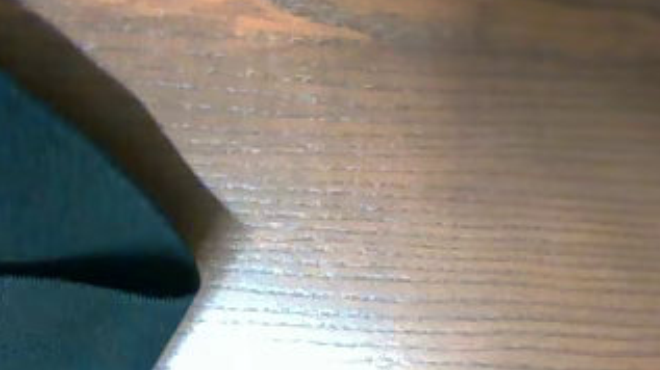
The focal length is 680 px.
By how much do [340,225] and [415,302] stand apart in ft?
0.114

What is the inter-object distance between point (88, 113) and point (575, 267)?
0.536 ft

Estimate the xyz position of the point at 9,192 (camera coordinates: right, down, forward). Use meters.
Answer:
(-0.085, 0.002, 0.195)

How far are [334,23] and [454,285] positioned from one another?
93 millimetres

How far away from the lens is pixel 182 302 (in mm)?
195

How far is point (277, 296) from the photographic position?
8.65 inches

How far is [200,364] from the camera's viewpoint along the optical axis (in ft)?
0.726

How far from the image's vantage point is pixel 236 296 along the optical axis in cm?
22.1

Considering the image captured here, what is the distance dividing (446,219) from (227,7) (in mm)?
97

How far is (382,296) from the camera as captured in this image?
0.218 meters

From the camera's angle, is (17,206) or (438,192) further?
(438,192)

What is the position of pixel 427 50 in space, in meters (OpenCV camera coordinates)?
(0.032, -0.043, 0.216)

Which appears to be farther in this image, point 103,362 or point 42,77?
point 42,77

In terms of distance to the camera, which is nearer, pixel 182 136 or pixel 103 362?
pixel 103 362

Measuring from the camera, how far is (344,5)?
21.8 centimetres

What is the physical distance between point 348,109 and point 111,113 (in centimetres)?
7.4

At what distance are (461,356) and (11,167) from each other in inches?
5.66

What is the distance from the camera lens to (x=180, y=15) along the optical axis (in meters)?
0.221

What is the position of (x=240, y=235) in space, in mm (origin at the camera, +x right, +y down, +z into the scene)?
(-27, 16, 220)

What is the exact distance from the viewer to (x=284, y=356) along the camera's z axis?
0.220m

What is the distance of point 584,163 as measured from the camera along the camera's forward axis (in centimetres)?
21.4
